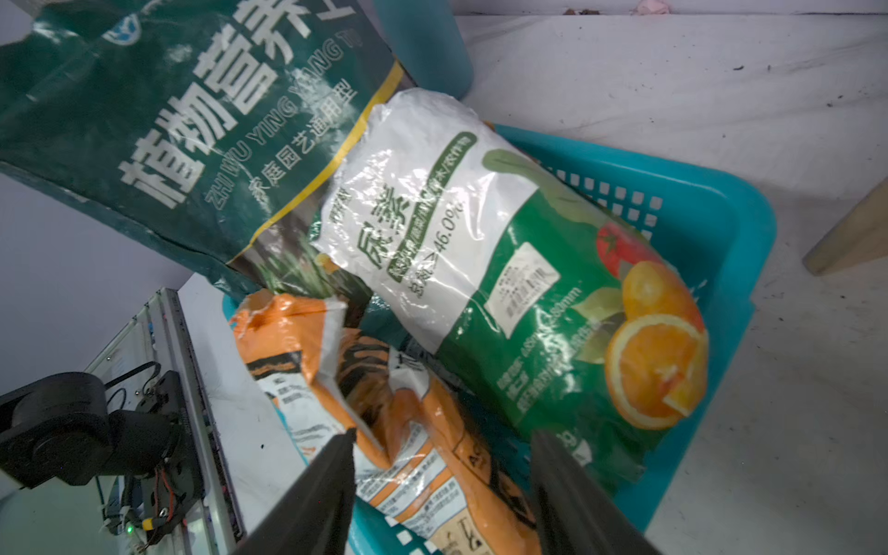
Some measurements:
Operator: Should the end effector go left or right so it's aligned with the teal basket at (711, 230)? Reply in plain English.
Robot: The teal basket at (711, 230) lies to the gripper's right.
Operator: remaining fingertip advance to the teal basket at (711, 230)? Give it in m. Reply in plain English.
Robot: In the pointing direction, the distance still to close between the jaws and the teal basket at (711, 230) is 0.102 m.
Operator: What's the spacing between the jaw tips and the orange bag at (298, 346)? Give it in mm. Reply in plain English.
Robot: From the fingertips, the distance to the orange bag at (298, 346) comes to 62 mm.
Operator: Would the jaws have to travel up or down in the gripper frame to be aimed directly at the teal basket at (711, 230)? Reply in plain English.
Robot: In the tool frame, the vertical direction toward the teal basket at (711, 230) is up.
